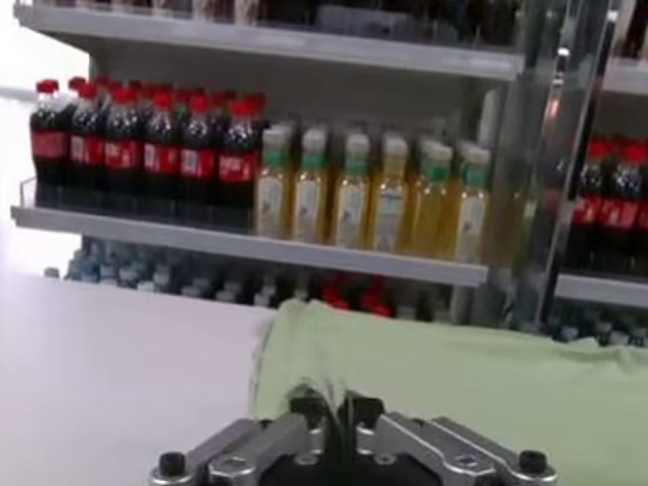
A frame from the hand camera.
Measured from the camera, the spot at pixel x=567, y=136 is 844 millimetres away.
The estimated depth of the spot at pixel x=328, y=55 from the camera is 948 millimetres.
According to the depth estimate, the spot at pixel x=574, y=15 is 819 millimetres from the camera.
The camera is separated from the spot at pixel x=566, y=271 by 987 millimetres.
